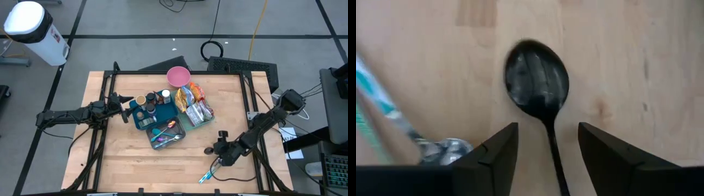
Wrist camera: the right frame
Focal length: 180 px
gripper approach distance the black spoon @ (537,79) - 0.009 m
